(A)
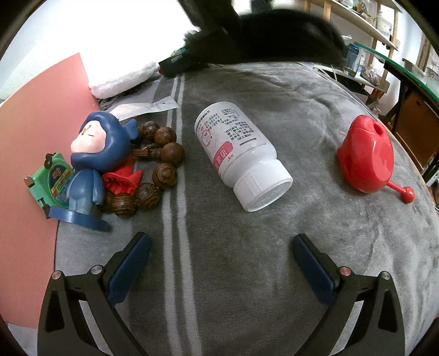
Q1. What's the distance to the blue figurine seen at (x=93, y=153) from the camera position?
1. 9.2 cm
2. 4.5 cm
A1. 1

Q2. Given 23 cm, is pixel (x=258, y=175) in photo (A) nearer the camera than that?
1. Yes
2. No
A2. 1

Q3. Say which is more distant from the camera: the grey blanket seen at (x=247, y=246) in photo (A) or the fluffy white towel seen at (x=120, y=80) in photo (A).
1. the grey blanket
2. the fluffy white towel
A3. 2

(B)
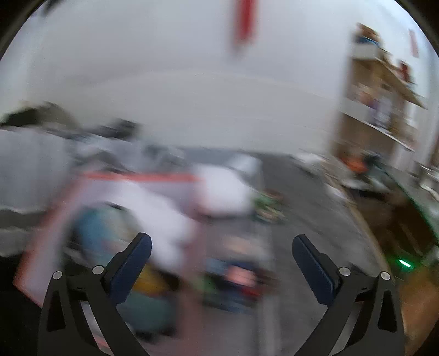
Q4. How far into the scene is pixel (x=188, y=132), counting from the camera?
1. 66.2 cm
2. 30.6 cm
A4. 1

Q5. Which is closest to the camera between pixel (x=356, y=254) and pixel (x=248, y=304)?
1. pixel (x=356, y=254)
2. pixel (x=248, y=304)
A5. 2

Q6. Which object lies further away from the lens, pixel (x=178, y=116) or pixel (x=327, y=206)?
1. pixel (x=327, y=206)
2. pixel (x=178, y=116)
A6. 2

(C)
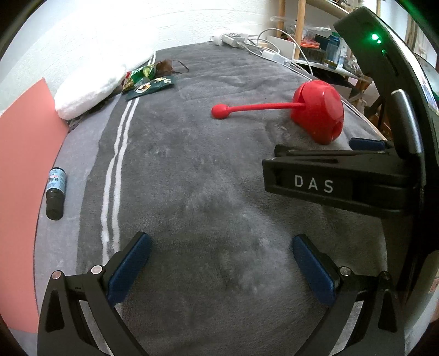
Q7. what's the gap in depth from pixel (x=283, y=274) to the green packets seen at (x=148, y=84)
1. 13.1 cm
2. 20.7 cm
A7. 1

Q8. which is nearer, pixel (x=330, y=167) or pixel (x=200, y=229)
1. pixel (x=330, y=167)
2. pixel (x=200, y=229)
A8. 1

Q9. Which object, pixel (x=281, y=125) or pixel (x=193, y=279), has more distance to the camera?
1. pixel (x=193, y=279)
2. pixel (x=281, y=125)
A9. 2

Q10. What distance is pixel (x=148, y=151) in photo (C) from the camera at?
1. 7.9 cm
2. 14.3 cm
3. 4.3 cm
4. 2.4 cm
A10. 2

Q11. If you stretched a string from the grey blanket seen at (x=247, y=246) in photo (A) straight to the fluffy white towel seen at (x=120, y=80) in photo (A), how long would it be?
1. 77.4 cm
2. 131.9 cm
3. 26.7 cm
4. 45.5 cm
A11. 3

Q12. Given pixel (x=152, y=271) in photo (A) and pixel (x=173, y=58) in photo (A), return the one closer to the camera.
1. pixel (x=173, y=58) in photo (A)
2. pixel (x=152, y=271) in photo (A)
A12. 2

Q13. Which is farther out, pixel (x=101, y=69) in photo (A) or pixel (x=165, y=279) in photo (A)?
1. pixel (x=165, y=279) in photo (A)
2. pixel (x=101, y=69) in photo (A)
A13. 2

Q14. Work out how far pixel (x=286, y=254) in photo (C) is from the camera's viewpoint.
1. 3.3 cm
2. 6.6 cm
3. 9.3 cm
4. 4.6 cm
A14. 3

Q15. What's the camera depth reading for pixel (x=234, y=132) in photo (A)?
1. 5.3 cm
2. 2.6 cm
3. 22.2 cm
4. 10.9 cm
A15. 4

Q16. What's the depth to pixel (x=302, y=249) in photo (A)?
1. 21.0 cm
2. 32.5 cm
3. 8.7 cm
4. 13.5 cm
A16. 3

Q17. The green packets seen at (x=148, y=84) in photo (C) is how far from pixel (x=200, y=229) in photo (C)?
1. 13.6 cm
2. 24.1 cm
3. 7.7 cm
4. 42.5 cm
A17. 2

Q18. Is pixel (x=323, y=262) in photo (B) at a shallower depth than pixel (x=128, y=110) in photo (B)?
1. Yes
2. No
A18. 1

